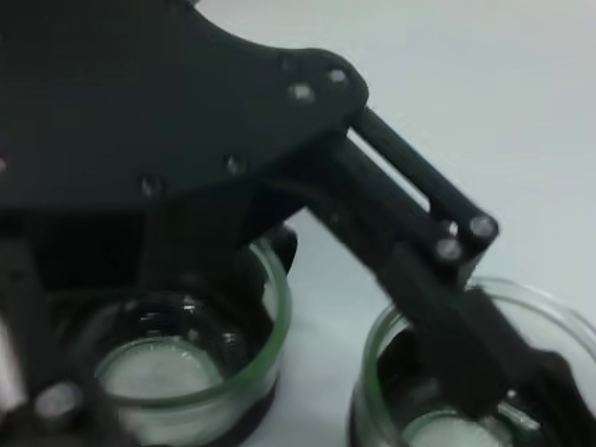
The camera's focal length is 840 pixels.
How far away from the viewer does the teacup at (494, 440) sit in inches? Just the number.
10.3

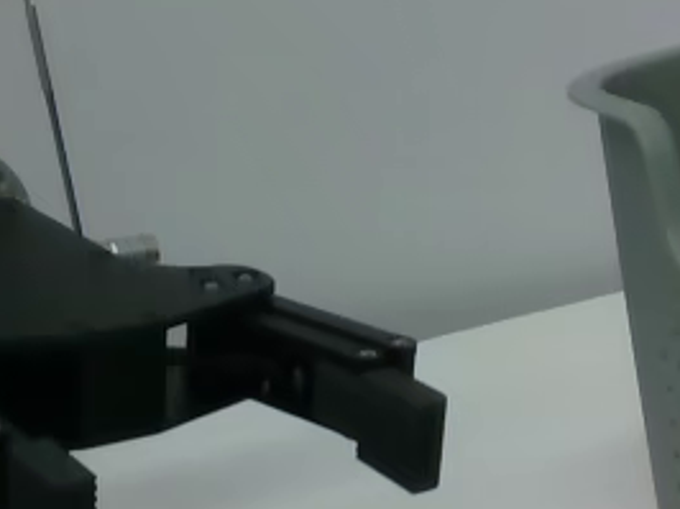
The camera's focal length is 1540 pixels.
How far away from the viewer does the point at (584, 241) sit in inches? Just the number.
34.5

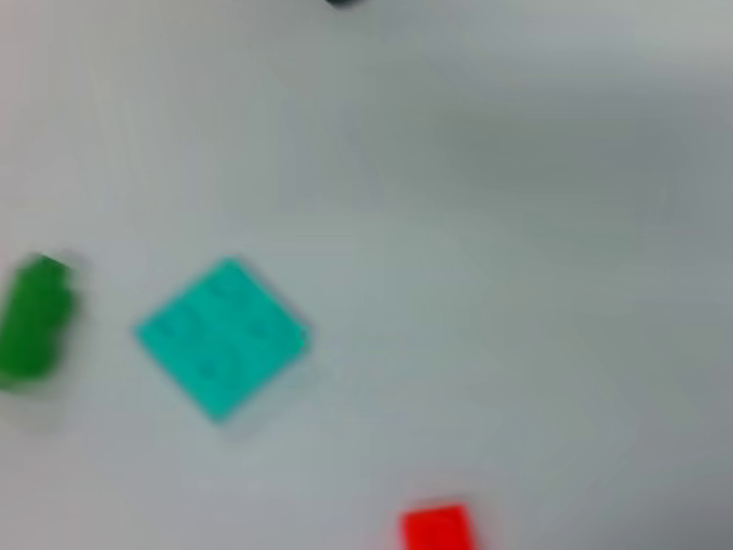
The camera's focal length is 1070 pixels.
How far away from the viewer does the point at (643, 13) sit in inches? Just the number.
12.8

